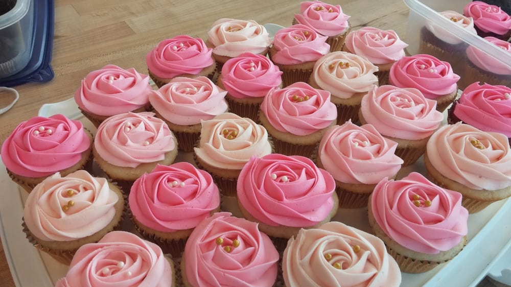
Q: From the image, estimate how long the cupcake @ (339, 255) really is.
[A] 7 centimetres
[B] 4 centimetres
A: [A]
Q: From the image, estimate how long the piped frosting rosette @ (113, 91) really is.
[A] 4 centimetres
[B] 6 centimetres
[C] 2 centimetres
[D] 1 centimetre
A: [B]
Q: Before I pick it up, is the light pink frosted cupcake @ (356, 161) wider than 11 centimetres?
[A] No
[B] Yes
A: [A]
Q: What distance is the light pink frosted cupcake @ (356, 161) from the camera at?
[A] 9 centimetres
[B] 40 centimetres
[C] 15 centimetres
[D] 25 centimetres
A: [B]
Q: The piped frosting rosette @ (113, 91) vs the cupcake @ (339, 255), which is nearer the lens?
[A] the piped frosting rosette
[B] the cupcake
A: [B]
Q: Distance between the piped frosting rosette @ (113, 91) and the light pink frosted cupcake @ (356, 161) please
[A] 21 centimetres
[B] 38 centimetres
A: [A]
